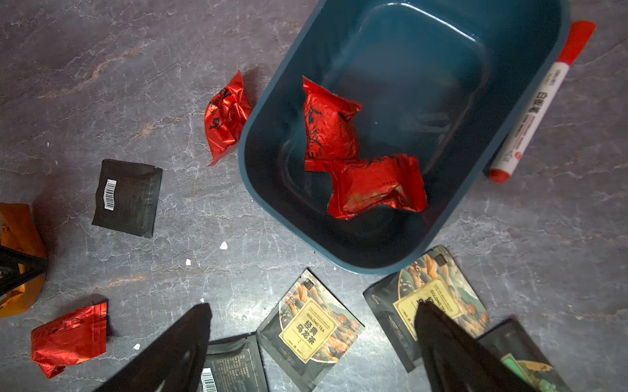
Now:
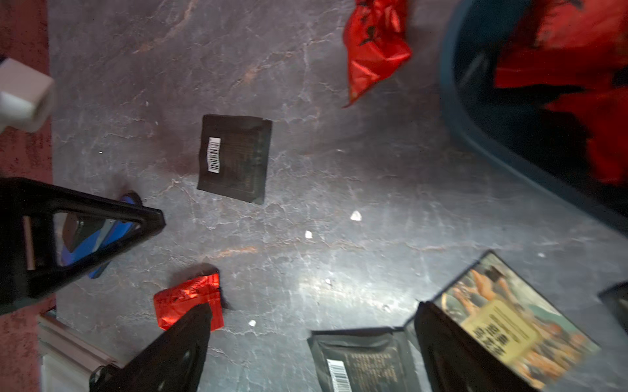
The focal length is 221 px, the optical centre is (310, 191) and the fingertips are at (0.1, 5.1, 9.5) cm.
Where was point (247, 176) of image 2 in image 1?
[138, 214]
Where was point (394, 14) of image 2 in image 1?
[240, 108]
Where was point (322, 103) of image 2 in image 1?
[202, 159]
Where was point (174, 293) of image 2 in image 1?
[54, 325]
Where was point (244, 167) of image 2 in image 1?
[136, 206]
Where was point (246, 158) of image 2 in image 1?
[138, 199]
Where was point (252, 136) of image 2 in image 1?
[144, 180]
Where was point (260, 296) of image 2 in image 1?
[145, 320]
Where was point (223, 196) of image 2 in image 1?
[116, 231]
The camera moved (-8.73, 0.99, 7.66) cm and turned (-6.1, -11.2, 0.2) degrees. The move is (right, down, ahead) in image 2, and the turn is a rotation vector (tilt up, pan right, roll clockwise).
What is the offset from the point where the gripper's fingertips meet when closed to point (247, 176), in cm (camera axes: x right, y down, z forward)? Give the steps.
In image 1: (138, 214)
Lens distortion: small
Corrected for the turn = (138, 214) rotated by (6.1, 11.2, -0.2) degrees = (200, 189)
Disparity in x = 200 - 247 = -47 px
Pixels from centre = 200 - 310 = -110 px
Depth = (focal length * move right - pixels from centre * move ahead) / disparity = (221 * (-8.73) - (-110) * 7.66) / (-47) = (-1929.33 - (-842.6)) / (-47) = -1086.73 / (-47) = 23.1 cm
Right of the camera ≈ -6.6 cm
Down from the camera ≈ -1.4 cm
Offset = (right, down, depth) - fingertips = (-6.6, -1.4, 23.1) - (0.1, 5.1, 9.5) = (-6.7, -6.5, 13.6) cm
Would the fingertips close on that exact spot? no
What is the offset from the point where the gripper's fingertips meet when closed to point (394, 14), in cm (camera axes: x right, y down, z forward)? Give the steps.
In image 1: (240, 108)
Lens distortion: small
Corrected for the turn = (240, 108) rotated by (6.1, 11.2, -0.2) degrees = (283, 84)
Disparity in x = 283 - 394 = -111 px
Pixels from centre = 283 - 310 = -27 px
Depth = (focal length * move right - pixels from centre * move ahead) / disparity = (221 * (-8.73) - (-27) * 7.66) / (-111) = (-1929.33 - (-206.82)) / (-111) = -1722.51 / (-111) = 15.5 cm
Right of the camera ≈ 6.0 cm
Down from the camera ≈ -11.6 cm
Offset = (right, down, depth) - fingertips = (6.0, -11.6, 15.5) - (0.1, 5.1, 9.5) = (5.9, -16.7, 6.0) cm
Would the fingertips close on that exact spot? no
